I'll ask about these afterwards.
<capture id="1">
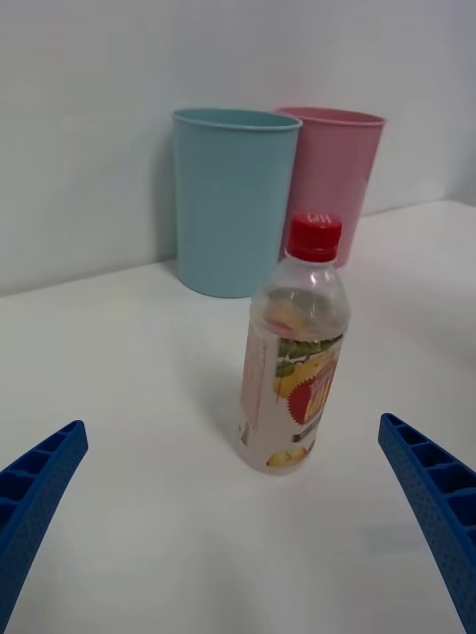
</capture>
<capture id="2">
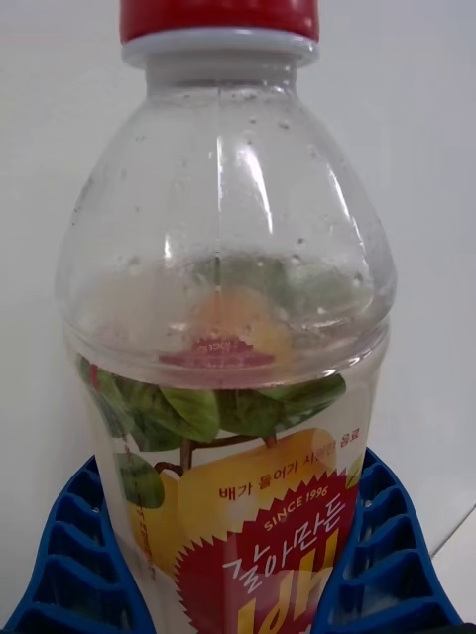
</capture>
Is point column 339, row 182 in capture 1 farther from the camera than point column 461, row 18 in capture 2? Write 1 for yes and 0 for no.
1
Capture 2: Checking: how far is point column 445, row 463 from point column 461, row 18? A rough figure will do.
approximately 17 inches
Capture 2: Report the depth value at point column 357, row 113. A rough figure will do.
approximately 9 inches
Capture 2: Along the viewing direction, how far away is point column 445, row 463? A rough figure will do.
approximately 18 inches
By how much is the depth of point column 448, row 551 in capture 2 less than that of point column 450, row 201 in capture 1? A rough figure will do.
19 inches
